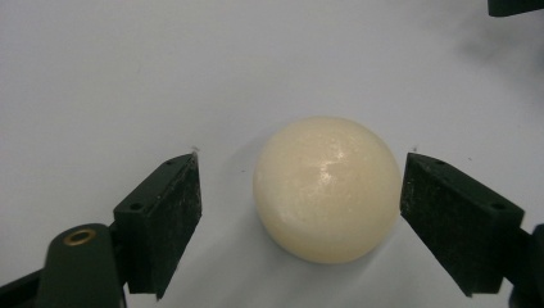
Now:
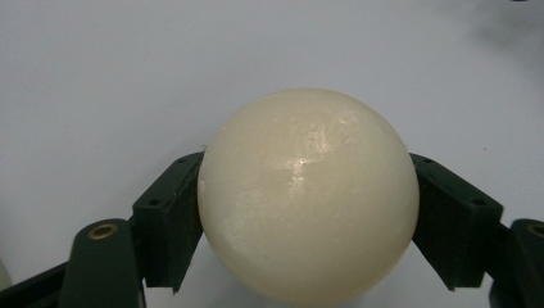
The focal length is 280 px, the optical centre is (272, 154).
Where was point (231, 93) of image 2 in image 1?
[224, 104]
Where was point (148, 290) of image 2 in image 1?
[130, 296]
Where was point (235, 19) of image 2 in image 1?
[230, 35]
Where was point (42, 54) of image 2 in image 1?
[44, 67]
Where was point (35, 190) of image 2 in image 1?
[26, 195]
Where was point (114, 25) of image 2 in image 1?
[114, 39]
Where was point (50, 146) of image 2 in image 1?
[45, 154]
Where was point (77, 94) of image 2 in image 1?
[75, 104]
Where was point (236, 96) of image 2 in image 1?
[228, 107]
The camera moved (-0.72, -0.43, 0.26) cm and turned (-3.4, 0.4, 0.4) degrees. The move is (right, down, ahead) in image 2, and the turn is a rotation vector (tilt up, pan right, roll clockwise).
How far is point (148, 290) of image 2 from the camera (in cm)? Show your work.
Same point in image 1: (130, 296)
Lens distortion: small
With the camera's turn undone = (130, 296) rotated by (3.4, -0.4, -0.4) degrees = (132, 277)
Disparity in x = 132 - 148 = -16 px
Pixels from centre = 132 - 272 = -140 px
Depth = (focal length · move right - pixels from centre · move ahead) / disparity = (280 · (-0.72) - (-140) · 0.26) / (-16) = (-201.6 - (-36.4)) / (-16) = -165.2 / (-16) = 10.3 cm
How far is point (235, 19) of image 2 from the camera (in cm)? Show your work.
Same point in image 1: (230, 35)
Lens distortion: small
With the camera's turn undone = (230, 35) rotated by (3.4, -0.4, -0.4) degrees = (226, 15)
Disparity in x = 226 - 235 = -9 px, too small to triangulate
Depth ≈ 20.8 cm
